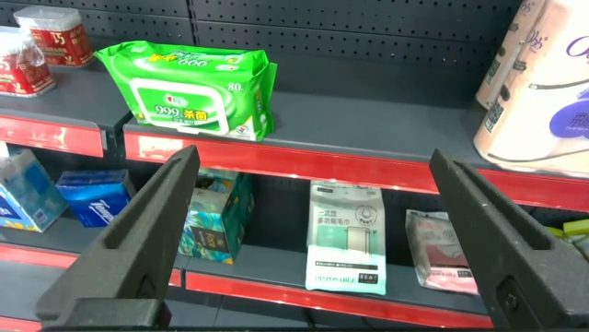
Input: Judging by depth only, is the spot at <238, 63> nearer to the viewer than the spot at <336, 174>? True or false?
Output: true
Input: Judging by depth only, is the spot at <90, 271> nearer to the viewer than the spot at <93, 73>? True or false?
Output: true
Input: Judging by depth only, is the spot at <65, 119> nearer to the viewer than the spot at <537, 136>? True or false?
Output: false
Input: Range to the spot at <552, 57> (m)? No need to be exact.
Output: Its depth is about 0.29 m.
